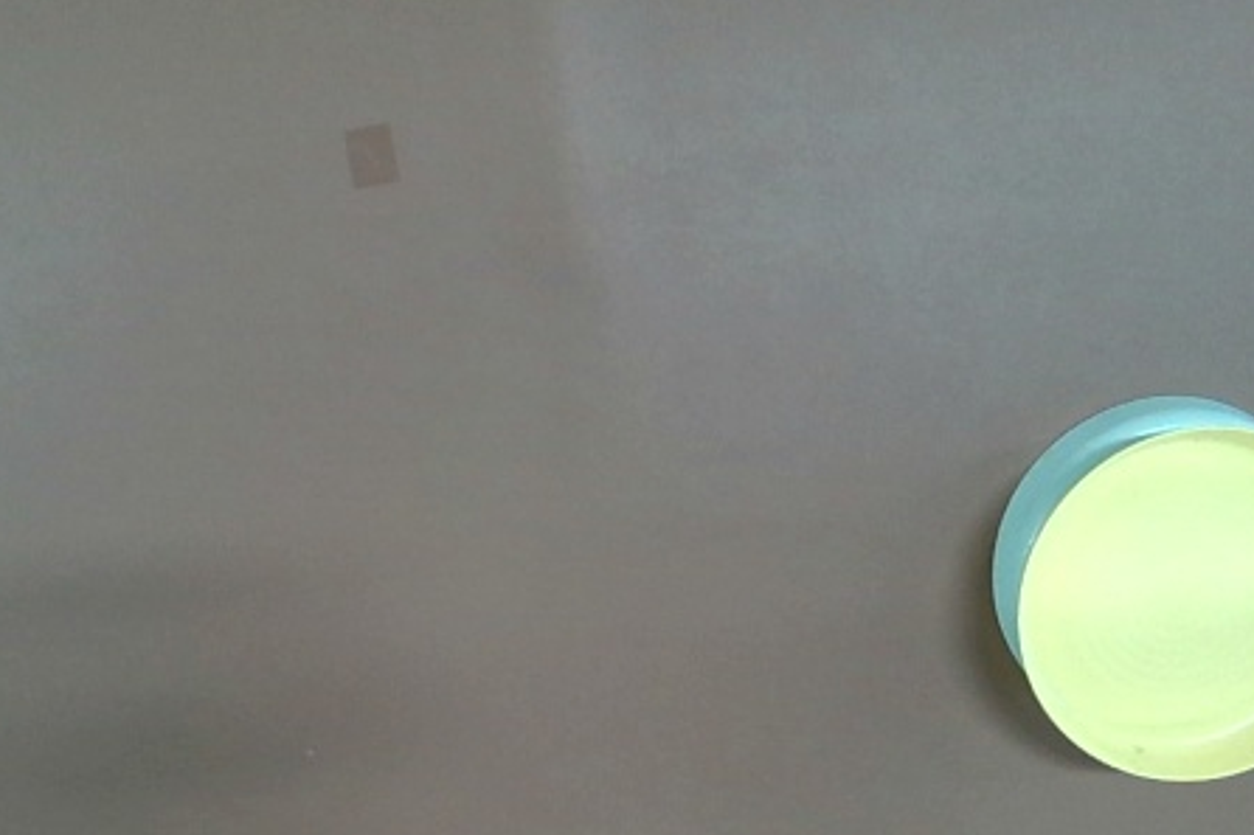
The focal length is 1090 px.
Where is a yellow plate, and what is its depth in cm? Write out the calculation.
Position in the image: (1201, 580)
Opposite edges: (1199, 431), (1199, 777)
Span in pixels = 777 - 431 = 346 px
Physical span ~ 18.1 cm
Depth = focal length * physical span / span in pixels = 1090 * 18.1 / 346 = 57.0 cm
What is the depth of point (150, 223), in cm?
56.0
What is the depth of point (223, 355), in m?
0.568
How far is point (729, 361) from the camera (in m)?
0.568
